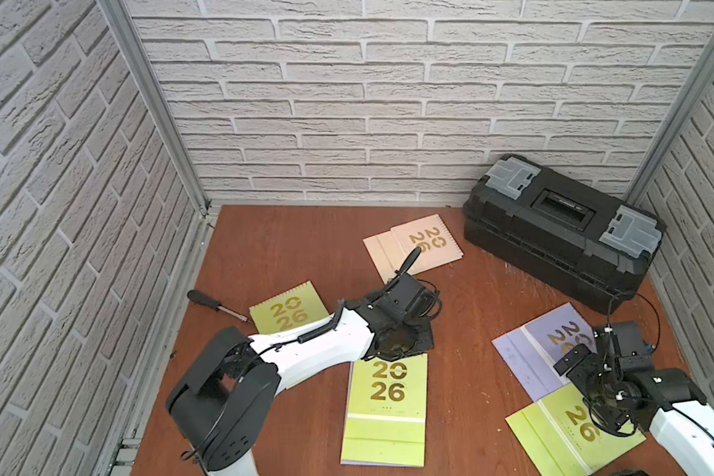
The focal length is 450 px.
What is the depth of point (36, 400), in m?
0.69
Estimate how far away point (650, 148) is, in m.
1.13
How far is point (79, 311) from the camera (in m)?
0.79
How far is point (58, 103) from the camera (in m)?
0.73
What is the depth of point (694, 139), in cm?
101.0
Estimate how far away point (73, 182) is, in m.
0.76
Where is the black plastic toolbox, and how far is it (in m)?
(590, 246), 0.928 m
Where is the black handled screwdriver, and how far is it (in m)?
(198, 296), 1.024 m
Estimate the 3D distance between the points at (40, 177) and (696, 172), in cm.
126.4
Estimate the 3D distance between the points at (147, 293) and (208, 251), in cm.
17.5
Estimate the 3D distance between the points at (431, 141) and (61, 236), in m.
0.80
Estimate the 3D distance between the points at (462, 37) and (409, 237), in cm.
47.7
